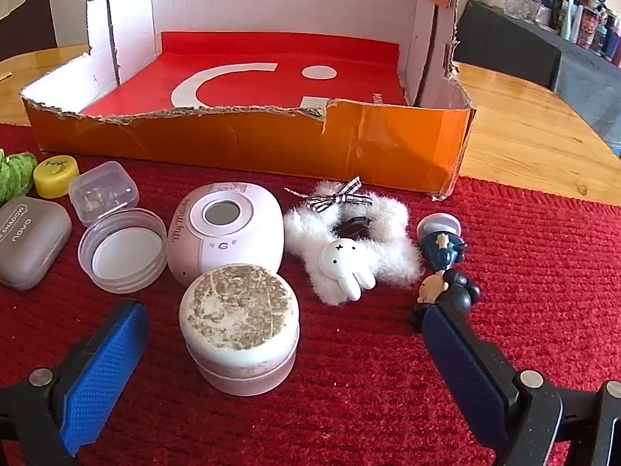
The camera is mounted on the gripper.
Query: If you extend the line from the policeman figurine at <442, 266> through the round cream jar at <239, 329> beyond the round cream jar at <239, 329>, does it keep heading left or right horizontally?
Result: Left.
Query: If you packed items into a bag while scanning the picture left to right, would the policeman figurine at <442, 266> go in after the round cream jar at <239, 329>?
Result: Yes.
